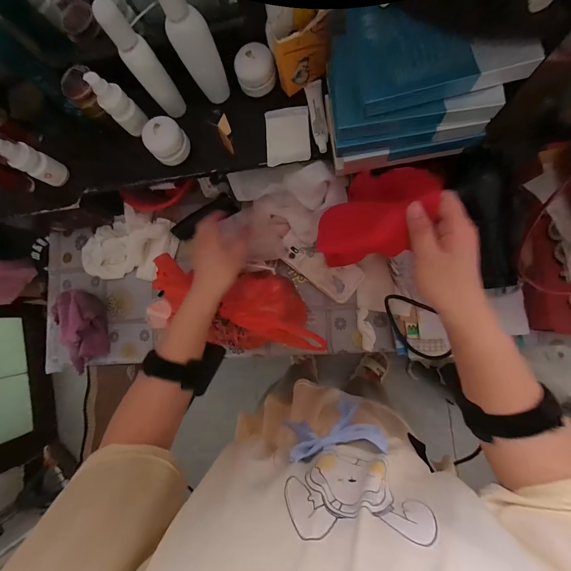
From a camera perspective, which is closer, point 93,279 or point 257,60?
point 257,60

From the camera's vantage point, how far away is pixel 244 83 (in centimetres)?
43.0

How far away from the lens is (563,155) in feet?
1.270

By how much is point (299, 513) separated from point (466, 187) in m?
0.484

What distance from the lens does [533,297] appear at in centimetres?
48.6

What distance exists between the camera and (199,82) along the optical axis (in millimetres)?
426

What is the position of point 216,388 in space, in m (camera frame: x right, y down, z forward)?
(-0.316, 0.469, 1.248)

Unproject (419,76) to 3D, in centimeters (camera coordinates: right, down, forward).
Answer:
(15.7, -24.5, 32.0)

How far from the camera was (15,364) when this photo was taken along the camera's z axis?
1.246 m

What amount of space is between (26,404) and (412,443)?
1700mm

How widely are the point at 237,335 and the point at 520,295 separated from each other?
0.473 meters

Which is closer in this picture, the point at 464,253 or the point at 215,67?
the point at 464,253

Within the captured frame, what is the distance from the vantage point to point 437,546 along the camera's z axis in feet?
0.523

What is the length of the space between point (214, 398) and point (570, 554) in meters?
1.209

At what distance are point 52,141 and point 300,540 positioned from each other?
2.292 ft

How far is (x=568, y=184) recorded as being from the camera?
36.9 centimetres

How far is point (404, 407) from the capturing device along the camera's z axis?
3.491ft

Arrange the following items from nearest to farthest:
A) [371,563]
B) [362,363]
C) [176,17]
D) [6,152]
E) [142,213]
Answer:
[371,563] → [176,17] → [6,152] → [142,213] → [362,363]

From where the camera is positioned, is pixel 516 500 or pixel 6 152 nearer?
pixel 516 500

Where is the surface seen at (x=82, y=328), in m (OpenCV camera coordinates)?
(-0.409, 0.086, 0.552)

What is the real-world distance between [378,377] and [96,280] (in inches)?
39.55

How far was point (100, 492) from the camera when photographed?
0.226 metres

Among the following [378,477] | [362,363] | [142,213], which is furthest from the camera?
[362,363]
